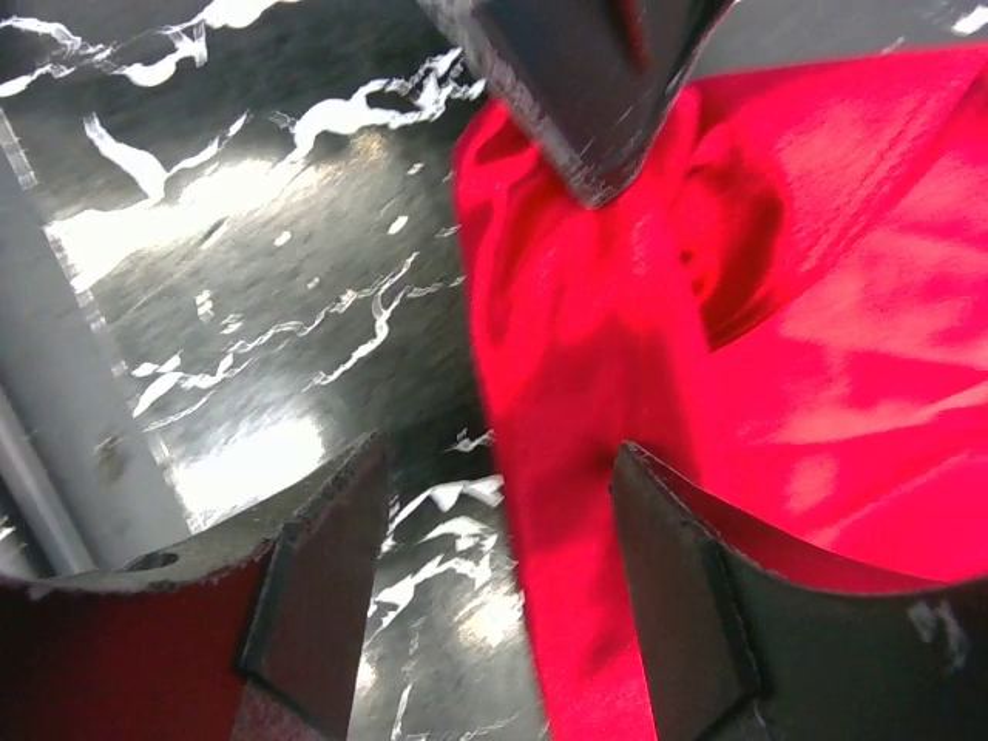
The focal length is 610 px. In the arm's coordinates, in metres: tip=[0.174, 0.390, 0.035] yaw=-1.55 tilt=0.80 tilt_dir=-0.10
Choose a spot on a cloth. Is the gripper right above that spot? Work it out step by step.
Cloth: at (766, 317)
Spot straight below the gripper: (484, 439)
Offset right in the image ~ 0.077 m
Offset up in the image ~ 0.034 m
Image right, in the arm's axes = (cos(yaw), sin(yaw)) = (cos(-1.55), sin(-1.55)) = (0.021, -1.000)
Image up, in the arm's axes = (-sin(yaw), cos(yaw)) = (1.000, 0.021)
Move = offset right * image right + offset up * image up = 0.077 * (0.021, -1.000) + 0.034 * (1.000, 0.021) = (0.036, -0.076) m
New position = tip + move = (0.174, 0.390) + (0.036, -0.076) = (0.210, 0.314) m
Length of the move = sqrt(0.036**2 + (-0.076)**2) = 0.084 m
Lined up (within 0.02 m)? 0.084 >= 0.02, so no
